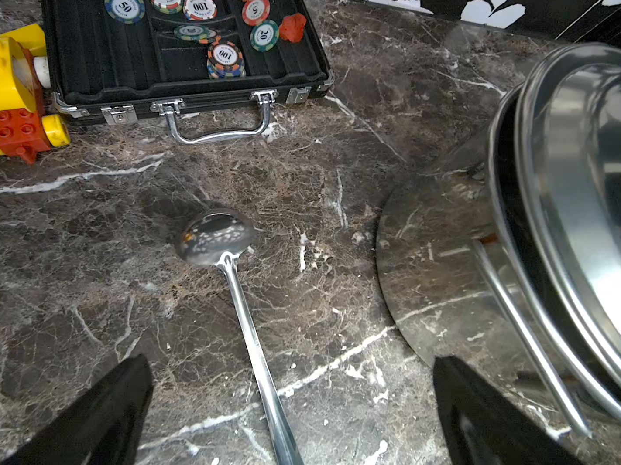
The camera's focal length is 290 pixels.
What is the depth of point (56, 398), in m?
0.224
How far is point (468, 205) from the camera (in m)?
0.213
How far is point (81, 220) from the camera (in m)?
0.269
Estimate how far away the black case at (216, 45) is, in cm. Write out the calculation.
Real span ~ 29.5 cm
Edges: (46, 45), (321, 45)
Span in the image = 321 - 46 = 275 px
Distance from the camera = focal length * real span / span in the image = 290 * 29.5 / 275 = 31.1 cm
